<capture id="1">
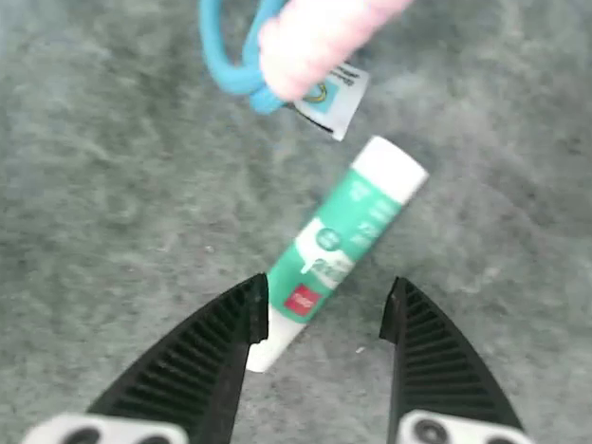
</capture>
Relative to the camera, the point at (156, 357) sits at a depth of 3.7 inches.
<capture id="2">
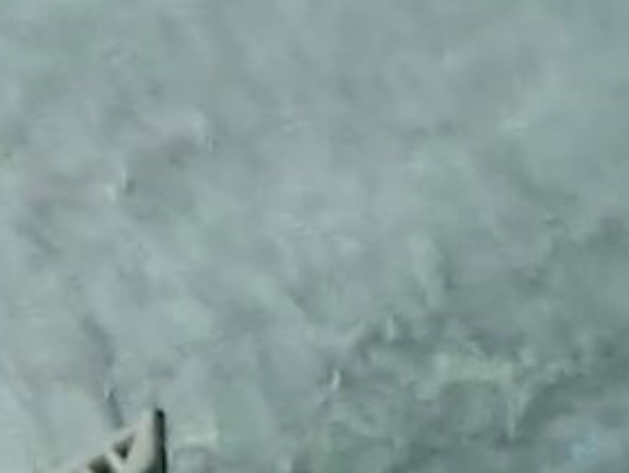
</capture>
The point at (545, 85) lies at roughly 9.1 inches from the camera.
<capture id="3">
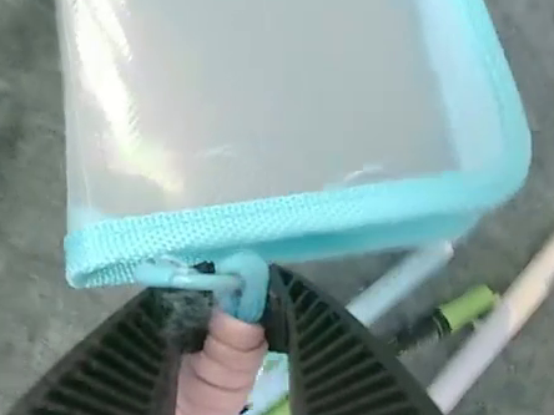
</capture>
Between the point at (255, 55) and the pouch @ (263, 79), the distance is 0.4 inches.
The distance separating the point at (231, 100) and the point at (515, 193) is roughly 5.3 inches.
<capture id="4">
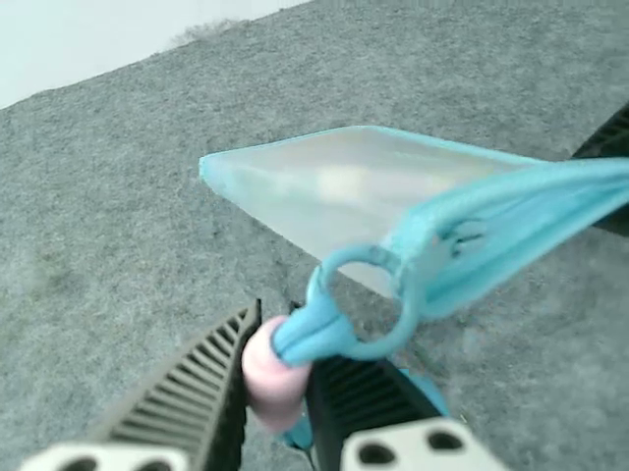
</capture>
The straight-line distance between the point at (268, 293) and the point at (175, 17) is 10.1 inches.
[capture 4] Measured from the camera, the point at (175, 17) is 14.2 inches away.
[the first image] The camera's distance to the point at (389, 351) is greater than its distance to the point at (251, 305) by 1.5 inches.
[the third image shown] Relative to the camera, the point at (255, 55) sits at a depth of 8.7 inches.
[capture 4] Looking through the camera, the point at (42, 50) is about 13.6 inches away.
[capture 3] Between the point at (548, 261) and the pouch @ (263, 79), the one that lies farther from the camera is the point at (548, 261).
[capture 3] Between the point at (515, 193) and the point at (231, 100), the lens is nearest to the point at (231, 100).
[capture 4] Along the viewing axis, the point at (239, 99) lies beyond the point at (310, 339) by 9.3 inches.
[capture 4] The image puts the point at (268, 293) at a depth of 9.3 inches.
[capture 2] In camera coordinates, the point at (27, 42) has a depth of 9.4 inches.
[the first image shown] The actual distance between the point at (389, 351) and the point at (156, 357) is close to 3.5 inches.
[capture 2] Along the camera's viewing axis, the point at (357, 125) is 9.0 inches out.
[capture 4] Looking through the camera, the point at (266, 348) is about 3.7 inches away.
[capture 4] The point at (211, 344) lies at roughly 4.0 inches from the camera.
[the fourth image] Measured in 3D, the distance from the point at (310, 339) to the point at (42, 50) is 14.4 inches.
